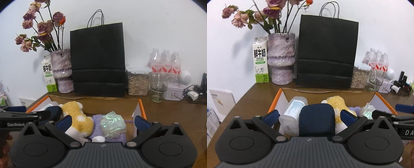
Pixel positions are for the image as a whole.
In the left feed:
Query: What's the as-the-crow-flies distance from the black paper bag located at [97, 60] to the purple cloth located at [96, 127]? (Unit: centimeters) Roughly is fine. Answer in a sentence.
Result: The real-world distance between the black paper bag located at [97, 60] and the purple cloth located at [96, 127] is approximately 27 centimeters.
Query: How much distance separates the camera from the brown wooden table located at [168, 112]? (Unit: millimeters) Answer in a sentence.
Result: Looking through the camera, the brown wooden table located at [168, 112] is about 295 millimeters away.
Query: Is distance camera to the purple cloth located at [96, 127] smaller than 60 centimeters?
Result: yes
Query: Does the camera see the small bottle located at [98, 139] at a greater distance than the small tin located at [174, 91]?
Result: no
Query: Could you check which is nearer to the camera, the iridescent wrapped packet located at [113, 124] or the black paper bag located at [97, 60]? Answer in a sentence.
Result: Of the two, the iridescent wrapped packet located at [113, 124] and the black paper bag located at [97, 60], the one nearest the camera is the iridescent wrapped packet.
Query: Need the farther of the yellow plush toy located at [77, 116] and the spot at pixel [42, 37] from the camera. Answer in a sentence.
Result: Comparing how far the yellow plush toy located at [77, 116] and the spot at pixel [42, 37] are from the camera, the farther is the spot at pixel [42, 37].
